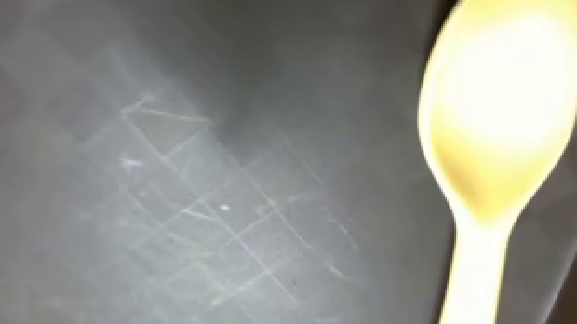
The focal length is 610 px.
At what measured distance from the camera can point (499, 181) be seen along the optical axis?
12.6 cm

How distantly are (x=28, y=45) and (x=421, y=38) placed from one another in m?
0.081

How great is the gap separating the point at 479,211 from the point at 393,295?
1.45 inches

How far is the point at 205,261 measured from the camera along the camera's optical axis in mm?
151

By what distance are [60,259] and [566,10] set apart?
127mm

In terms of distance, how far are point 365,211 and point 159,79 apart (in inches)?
2.16

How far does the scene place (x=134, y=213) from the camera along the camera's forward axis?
0.147 m

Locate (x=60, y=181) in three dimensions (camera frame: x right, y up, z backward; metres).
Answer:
(-0.052, -0.005, -0.144)

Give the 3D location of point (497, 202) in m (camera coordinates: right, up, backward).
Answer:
(0.046, -0.009, -0.128)

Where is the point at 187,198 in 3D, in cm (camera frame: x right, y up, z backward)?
(-2.3, -0.9, -14.5)

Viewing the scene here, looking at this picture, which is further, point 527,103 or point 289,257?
point 289,257

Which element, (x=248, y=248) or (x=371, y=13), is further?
(x=248, y=248)

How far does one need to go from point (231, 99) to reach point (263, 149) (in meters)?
0.013

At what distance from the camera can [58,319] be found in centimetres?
16.1

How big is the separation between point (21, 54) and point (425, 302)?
4.32 inches

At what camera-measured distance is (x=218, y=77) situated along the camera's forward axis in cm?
13.2

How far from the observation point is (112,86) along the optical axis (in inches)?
5.29

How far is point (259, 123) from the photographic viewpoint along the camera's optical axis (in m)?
0.136

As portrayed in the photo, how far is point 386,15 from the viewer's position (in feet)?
0.412

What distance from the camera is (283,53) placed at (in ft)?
0.425

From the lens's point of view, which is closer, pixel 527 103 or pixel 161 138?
pixel 527 103
